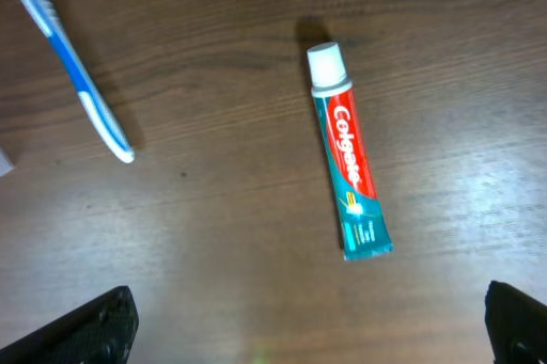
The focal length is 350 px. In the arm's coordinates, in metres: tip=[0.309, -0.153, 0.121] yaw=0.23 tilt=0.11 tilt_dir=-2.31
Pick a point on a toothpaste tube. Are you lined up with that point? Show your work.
Toothpaste tube: pixel (366, 242)
Spot straight below the gripper: (321, 144)
Gap right in the picture: about 0.033 m
Gap up in the picture: about -0.073 m
Picture right, in the arm's axes = (cos(yaw), sin(yaw)) = (cos(0.23), sin(0.23)) = (0.974, 0.228)
Picture up, in the arm's axes = (-sin(yaw), cos(yaw)) = (-0.228, 0.974)
Move = gap right * picture right + gap up * picture up = 0.033 * (0.974, 0.228) + (-0.073) * (-0.228, 0.974) = (0.049, -0.064) m
Goal = tip + move = (0.309, -0.153) + (0.049, -0.064) = (0.358, -0.217) m
Length of the move = sqrt(0.049^2 + (-0.064)^2) = 0.081 m
Lined up (within 0.02 m)? 0.081 >= 0.02, so no
